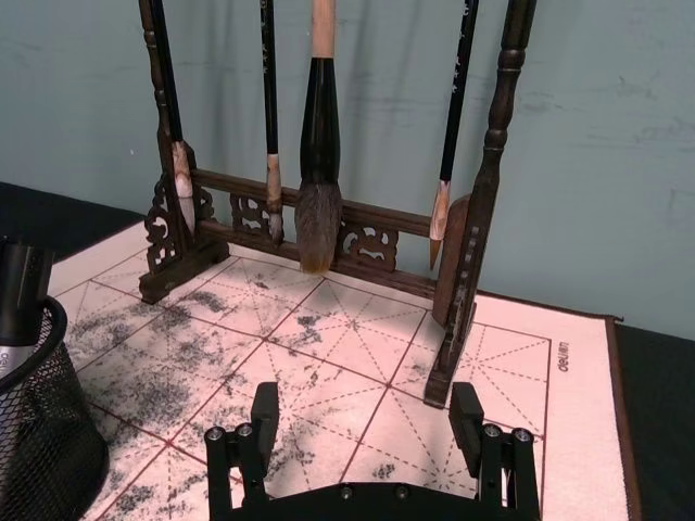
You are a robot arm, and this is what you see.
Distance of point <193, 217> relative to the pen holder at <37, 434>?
About 20.1 cm, straight-line.
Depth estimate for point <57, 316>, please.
The depth is 19.5 cm.
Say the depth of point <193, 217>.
Somewhere near 34.9 cm.
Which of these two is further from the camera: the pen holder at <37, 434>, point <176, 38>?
Point <176, 38>, I'd say.
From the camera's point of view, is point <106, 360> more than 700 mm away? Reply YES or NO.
NO
